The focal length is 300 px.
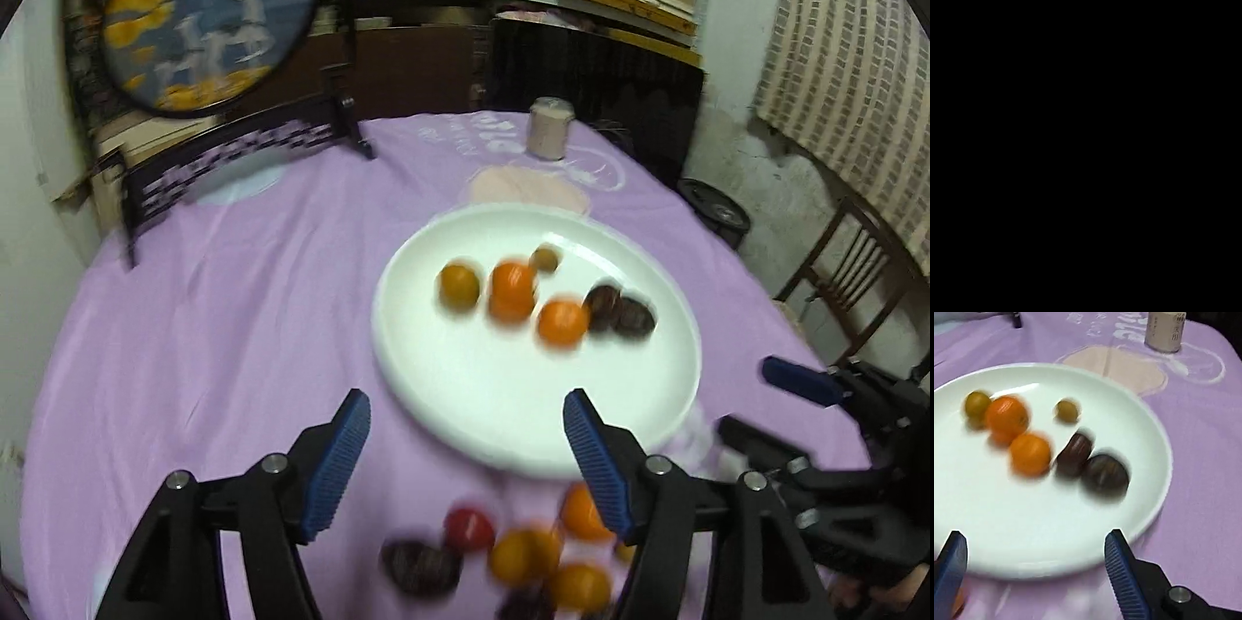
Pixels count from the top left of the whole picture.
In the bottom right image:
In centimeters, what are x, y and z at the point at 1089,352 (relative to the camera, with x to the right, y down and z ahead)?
(0.6, -17.8, 45.5)

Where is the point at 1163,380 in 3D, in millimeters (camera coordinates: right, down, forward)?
(110, -118, 407)

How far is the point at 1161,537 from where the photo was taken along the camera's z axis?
0.774 feet

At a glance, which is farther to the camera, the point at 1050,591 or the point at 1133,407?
the point at 1133,407

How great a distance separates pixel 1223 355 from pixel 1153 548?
16.92 inches

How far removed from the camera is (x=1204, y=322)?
101.7 cm

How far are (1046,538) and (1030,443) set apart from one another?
0.08 meters

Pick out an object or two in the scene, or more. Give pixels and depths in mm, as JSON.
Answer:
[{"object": "purple tablecloth", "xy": [1229, 494], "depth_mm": 272}, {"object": "white plate", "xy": [954, 503], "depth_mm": 233}, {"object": "pale can", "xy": [1165, 329], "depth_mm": 458}]

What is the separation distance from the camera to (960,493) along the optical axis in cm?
24.1

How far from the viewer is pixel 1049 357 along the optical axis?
0.43 metres

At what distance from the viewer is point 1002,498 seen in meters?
0.24

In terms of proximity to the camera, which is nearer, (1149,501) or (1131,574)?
(1131,574)

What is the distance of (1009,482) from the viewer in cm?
25.6

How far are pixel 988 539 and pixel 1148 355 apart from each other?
1.262 ft

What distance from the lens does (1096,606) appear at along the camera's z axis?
194 mm

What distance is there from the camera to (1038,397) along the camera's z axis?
337 millimetres

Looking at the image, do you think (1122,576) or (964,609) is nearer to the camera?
(1122,576)

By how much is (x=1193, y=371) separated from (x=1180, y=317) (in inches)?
3.80
